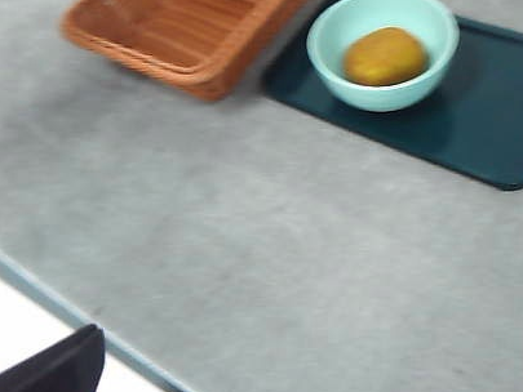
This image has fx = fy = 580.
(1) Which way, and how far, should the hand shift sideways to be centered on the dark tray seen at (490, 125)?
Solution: Right by 5.7 inches.
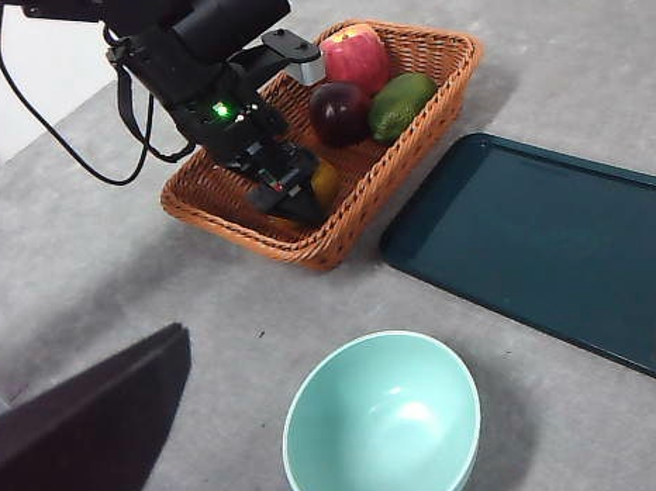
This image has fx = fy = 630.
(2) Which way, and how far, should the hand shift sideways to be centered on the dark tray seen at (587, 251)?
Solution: Right by 5.0 inches.
